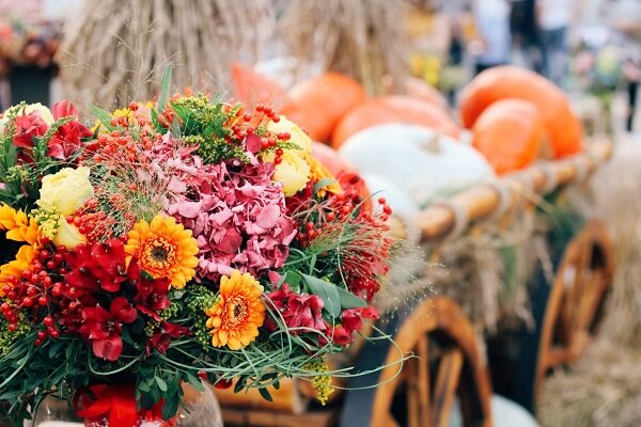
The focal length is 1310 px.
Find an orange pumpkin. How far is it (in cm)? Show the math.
Position in the image: (394, 115)
Endpoints: (341, 120), (447, 113)
Apparent size = √((447 − 341)² + (120 − 113)²) = 106 px
Real size ≈ 28.6 cm
Distance = focal length × real size / apparent size = 1310 × 28.6 / 106 = 353.5 cm
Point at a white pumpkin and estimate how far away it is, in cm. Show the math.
Position in the image: (416, 160)
Endpoints: (343, 144), (493, 176)
Apparent size = √((493 − 343)² + (176 − 144)²) = 153 px
Real size ≈ 36.7 cm
Distance = focal length × real size / apparent size = 1310 × 36.7 / 153 = 314.2 cm
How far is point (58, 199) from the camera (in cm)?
195.5
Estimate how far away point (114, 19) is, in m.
2.786
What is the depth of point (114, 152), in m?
1.994
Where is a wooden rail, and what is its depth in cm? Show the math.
Position in the image: (510, 189)
Endpoints: (420, 227), (610, 151)
Apparent size = √((610 − 420)² + (227 − 151)²) = 205 px
Real size ≈ 48.0 cm
Distance = focal length × real size / apparent size = 1310 × 48.0 / 205 = 306.7 cm
